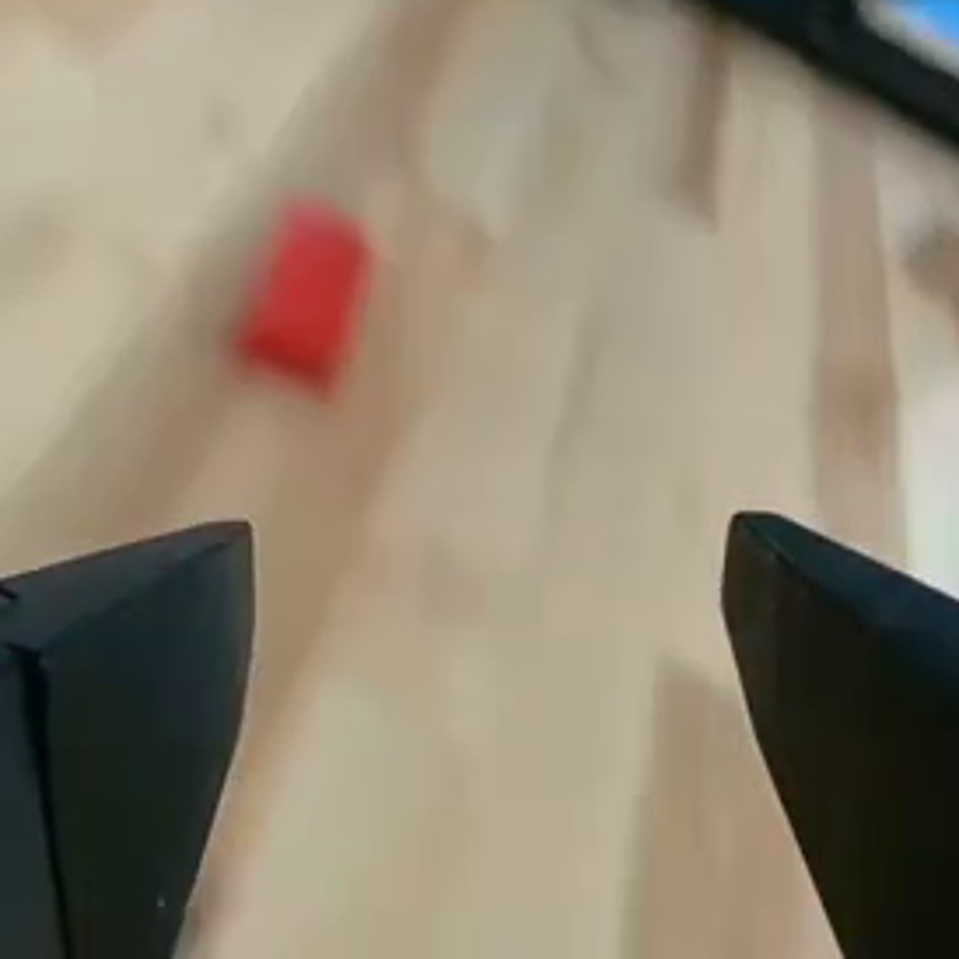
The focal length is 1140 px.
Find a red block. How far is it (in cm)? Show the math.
Location: (299, 320)
Endpoints: (262, 276), (354, 309)
Size in the image = √((354 - 262)² + (309 - 276)²) = 98 px
Actual size ≈ 2.9 cm
Distance from the camera = focal length × actual size / size in the image = 1140 × 2.9 / 98 = 33.7 cm
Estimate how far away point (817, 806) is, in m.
0.089
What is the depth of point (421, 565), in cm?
30.2
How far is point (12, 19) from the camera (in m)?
0.380
